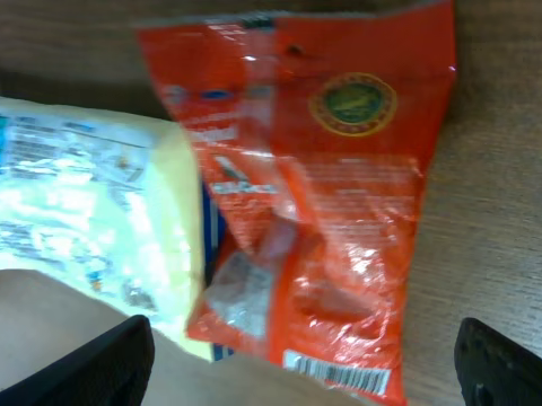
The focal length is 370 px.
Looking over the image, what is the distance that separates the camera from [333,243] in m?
0.128

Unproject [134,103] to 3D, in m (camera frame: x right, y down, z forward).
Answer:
(-0.076, -0.056, 0.213)

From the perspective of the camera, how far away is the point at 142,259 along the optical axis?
196 millimetres

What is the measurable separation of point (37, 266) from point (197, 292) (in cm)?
12.6

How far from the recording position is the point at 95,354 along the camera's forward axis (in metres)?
0.074

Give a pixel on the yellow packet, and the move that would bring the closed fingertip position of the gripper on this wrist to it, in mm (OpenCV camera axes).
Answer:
(81, 209), offset (-110, -31, 113)

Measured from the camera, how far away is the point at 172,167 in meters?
0.173

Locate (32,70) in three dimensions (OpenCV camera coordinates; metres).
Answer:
(-0.155, -0.087, 0.252)

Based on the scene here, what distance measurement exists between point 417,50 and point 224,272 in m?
0.121

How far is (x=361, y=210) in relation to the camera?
0.121 m

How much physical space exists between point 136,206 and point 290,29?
0.369 feet

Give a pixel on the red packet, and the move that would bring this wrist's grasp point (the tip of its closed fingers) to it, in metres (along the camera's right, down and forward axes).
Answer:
(323, 193), offset (0.010, -0.038, 0.029)

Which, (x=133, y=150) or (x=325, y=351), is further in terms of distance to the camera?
(x=133, y=150)

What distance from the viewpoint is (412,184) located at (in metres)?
0.115

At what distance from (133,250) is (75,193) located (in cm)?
4.7

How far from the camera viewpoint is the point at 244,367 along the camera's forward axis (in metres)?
0.226

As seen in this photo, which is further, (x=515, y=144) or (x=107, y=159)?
(x=107, y=159)

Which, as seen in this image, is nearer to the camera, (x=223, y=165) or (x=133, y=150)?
(x=223, y=165)

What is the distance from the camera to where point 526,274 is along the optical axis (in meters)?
0.133
